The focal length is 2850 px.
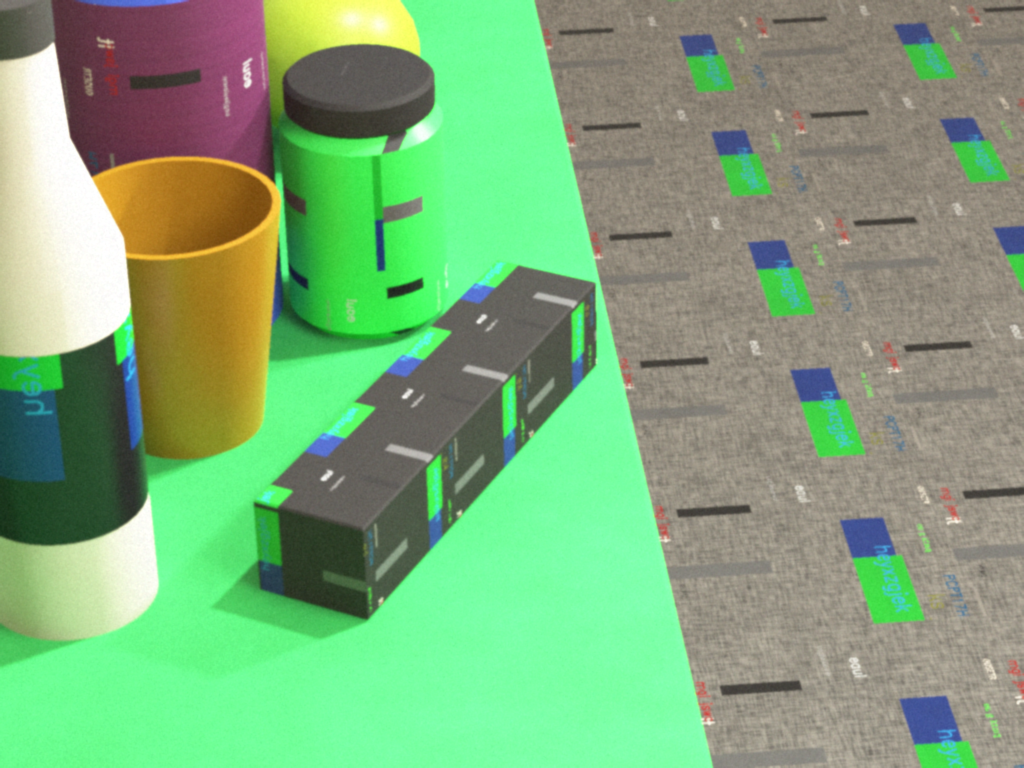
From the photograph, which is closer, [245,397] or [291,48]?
[245,397]

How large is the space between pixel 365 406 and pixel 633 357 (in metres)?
1.74

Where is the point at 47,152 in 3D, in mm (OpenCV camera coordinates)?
(-149, -74, 914)

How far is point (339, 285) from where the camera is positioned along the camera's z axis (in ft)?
3.76

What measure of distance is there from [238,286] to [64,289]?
135 millimetres

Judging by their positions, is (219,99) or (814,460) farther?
(814,460)

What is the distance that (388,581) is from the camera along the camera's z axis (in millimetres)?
1007

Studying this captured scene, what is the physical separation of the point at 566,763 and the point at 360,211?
0.29 meters

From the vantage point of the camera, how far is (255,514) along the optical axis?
1.00 metres

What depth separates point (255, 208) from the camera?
1.09 meters

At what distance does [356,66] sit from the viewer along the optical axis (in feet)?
3.73

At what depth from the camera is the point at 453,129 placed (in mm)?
1328

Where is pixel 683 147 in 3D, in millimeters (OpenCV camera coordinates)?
(190, -262, 3166)

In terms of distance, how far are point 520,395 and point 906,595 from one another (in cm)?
140.9

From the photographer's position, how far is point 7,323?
0.93m

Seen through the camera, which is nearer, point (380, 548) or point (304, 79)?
point (380, 548)

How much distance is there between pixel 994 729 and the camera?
2278mm
